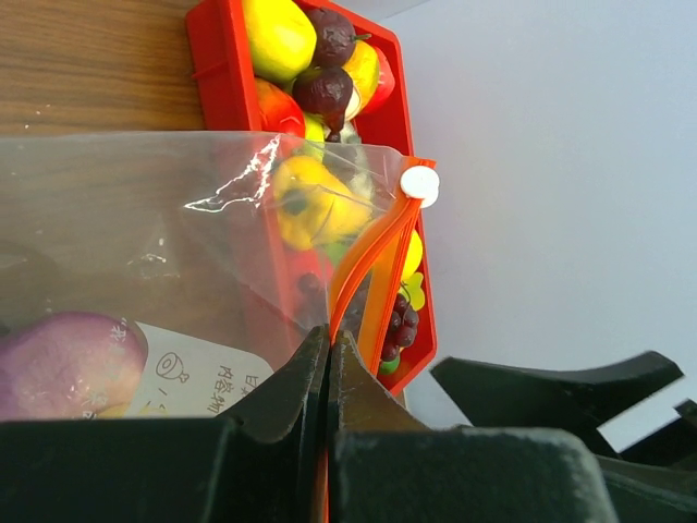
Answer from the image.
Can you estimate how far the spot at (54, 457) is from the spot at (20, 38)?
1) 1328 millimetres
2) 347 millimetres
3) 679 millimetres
2
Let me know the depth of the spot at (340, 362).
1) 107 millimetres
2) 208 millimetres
1
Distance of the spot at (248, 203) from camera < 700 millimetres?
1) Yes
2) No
1
